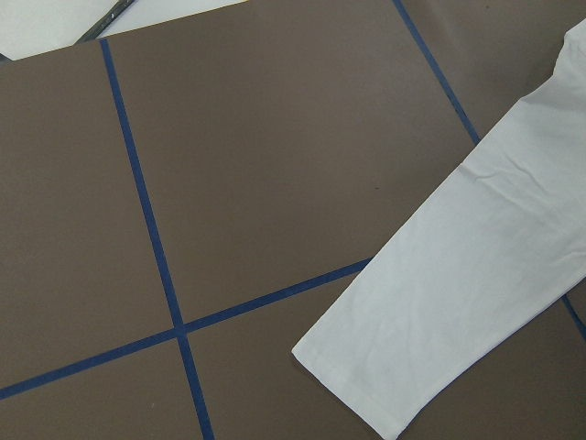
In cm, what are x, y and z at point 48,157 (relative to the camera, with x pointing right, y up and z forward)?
(-28.9, 7.7, 50.3)

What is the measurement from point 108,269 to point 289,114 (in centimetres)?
27.9

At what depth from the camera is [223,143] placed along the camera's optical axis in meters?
0.52

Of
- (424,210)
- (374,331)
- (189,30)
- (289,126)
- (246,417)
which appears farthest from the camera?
(189,30)

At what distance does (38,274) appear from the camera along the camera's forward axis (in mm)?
456

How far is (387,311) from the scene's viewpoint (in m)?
0.45

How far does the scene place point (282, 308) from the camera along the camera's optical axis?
0.45 meters

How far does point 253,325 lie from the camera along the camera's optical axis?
44.3 cm

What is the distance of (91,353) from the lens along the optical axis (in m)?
0.43

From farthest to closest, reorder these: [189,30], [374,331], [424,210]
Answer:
1. [189,30]
2. [424,210]
3. [374,331]

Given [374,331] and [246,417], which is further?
[374,331]

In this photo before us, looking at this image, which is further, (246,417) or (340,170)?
(340,170)

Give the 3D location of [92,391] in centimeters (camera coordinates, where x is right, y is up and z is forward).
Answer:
(-19.7, -16.6, 41.8)

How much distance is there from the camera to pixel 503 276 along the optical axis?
467mm

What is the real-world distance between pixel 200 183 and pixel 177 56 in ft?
0.61

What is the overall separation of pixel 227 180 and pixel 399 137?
0.711 feet

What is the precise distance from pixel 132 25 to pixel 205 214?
1.356 ft

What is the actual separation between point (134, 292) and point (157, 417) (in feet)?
0.42

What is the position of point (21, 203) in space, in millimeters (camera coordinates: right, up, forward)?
(-309, 21, 482)

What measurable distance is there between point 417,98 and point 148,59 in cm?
35.1

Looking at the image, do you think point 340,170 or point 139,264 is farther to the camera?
point 340,170

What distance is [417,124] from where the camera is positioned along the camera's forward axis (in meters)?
0.53

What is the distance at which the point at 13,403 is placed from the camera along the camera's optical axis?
412mm
